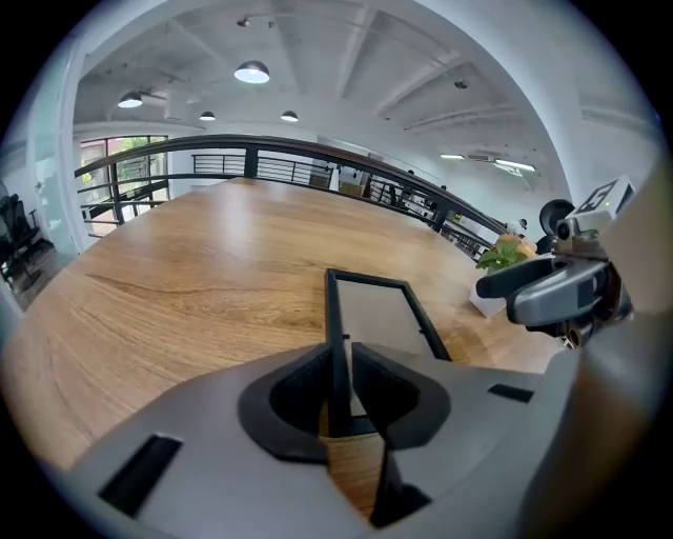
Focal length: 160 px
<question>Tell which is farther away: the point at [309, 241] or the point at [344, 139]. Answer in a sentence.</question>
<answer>Of the pair the point at [309, 241] and the point at [344, 139], the one farther out is the point at [344, 139].</answer>
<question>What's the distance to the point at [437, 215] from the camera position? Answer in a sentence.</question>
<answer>Seen from the camera, the point at [437, 215] lies at a depth of 97.6 cm.</answer>
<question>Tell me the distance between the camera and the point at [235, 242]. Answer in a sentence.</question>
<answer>From the viewpoint of this photo, the point at [235, 242] is 19.8 cm away.</answer>
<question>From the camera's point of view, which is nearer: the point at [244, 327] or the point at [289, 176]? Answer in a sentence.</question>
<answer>Looking at the point at [244, 327] and the point at [289, 176], the camera sits closer to the point at [244, 327].</answer>
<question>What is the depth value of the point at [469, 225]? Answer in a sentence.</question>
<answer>Seen from the camera, the point at [469, 225] lies at a depth of 207.0 cm.</answer>
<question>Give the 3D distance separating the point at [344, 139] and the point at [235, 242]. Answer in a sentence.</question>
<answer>In the real scene, the point at [344, 139] and the point at [235, 242] are separated by 588.0 cm, point to point.</answer>
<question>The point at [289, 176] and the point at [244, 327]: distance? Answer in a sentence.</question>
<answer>The point at [289, 176] and the point at [244, 327] sit about 576.5 cm from each other.</answer>
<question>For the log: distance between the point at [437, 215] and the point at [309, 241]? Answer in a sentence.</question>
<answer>The point at [437, 215] and the point at [309, 241] sit about 109.5 cm from each other.</answer>
